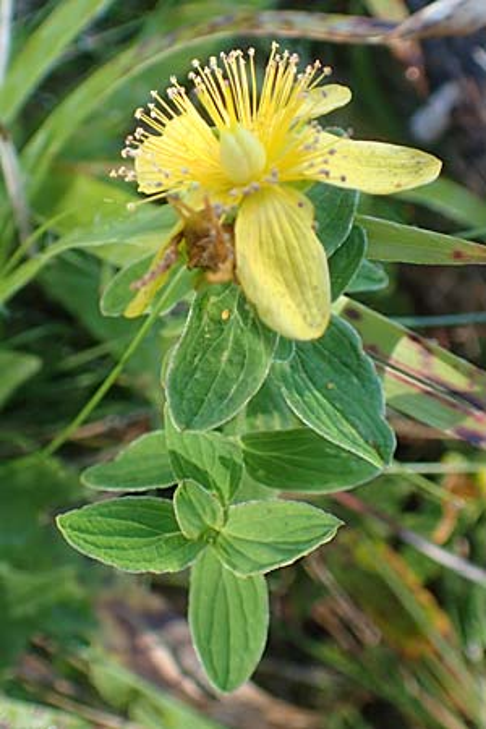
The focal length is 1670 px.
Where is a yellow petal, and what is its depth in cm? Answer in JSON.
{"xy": [282, 263], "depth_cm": 14.8}
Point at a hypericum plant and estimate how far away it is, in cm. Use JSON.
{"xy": [248, 341], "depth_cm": 14.9}
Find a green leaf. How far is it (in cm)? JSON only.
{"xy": [339, 394], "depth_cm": 15.4}
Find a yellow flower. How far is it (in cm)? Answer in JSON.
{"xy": [263, 174], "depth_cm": 15.2}
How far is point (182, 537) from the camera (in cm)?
15.6
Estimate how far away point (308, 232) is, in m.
0.148
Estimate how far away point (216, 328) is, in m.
0.149
